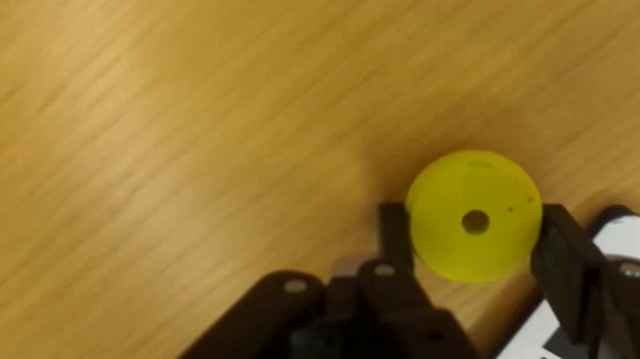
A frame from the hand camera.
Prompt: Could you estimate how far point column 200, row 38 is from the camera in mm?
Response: 157 mm

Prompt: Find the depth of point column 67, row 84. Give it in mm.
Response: 163 mm

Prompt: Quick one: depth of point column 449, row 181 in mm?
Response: 156 mm

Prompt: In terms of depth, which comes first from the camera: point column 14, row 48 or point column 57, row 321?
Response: Point column 14, row 48

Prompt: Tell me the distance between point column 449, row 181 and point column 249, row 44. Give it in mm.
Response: 64 mm

